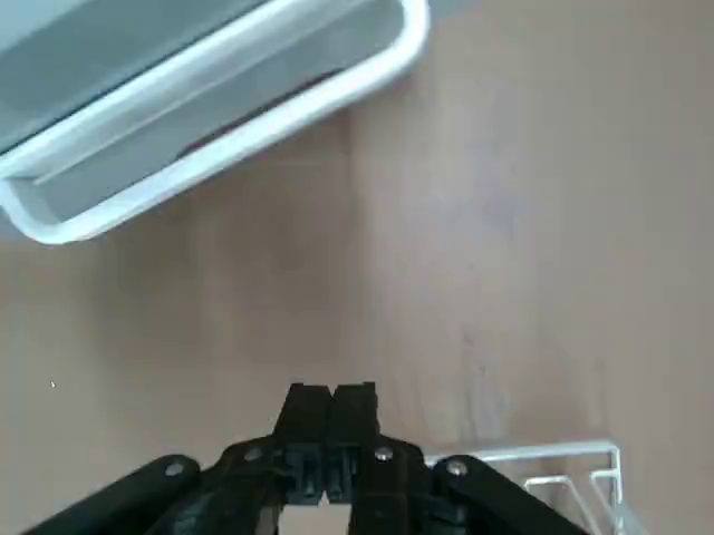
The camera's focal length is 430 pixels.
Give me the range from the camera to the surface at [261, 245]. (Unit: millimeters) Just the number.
418
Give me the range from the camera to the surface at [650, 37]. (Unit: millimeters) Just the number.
362
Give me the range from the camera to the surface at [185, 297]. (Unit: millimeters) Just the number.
433
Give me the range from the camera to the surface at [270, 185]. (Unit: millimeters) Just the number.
407
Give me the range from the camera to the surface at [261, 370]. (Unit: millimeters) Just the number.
441
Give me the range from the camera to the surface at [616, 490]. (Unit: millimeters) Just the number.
433
